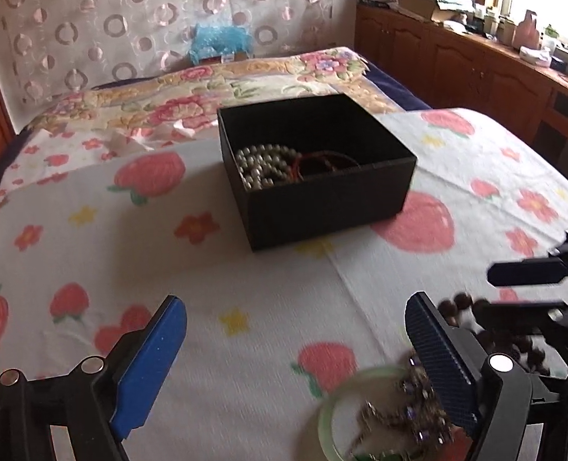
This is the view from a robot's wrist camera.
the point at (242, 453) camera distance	13.6 centimetres
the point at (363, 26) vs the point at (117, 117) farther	the point at (363, 26)
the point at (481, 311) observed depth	15.2 centimetres
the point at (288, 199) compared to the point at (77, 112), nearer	the point at (288, 199)
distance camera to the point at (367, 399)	15.6 centimetres
